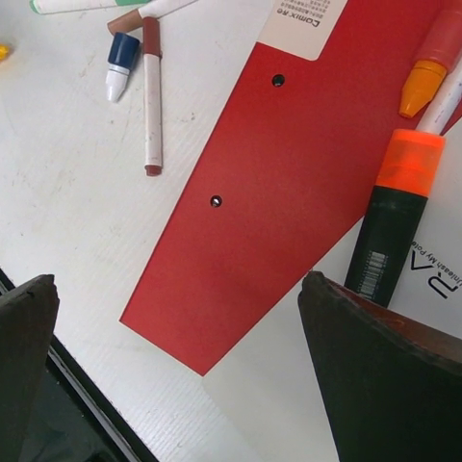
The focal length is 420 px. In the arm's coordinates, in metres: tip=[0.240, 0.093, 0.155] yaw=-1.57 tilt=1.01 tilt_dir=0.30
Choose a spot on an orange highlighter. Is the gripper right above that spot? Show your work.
Orange highlighter: pixel (451, 29)
Going straight down, the gripper lands at: (266, 273)
Offset right in the picture ≈ 0.103 m
Offset up in the picture ≈ 0.127 m
Picture right, in the arm's axes = (cos(yaw), sin(yaw)) = (cos(-1.57), sin(-1.57)) = (0.001, -1.000)
Picture up, in the arm's axes = (-sin(yaw), cos(yaw)) = (1.000, 0.001)
Move = offset right * picture right + offset up * picture up = 0.103 * (0.001, -1.000) + 0.127 * (1.000, 0.001) = (0.127, -0.103) m
Target = tip + move = (0.240, 0.093) + (0.127, -0.103) = (0.367, -0.010) m
Length of the move = sqrt(0.127^2 + (-0.103)^2) = 0.164 m
Lined up (within 0.02 m)? 0.164 >= 0.02, so no
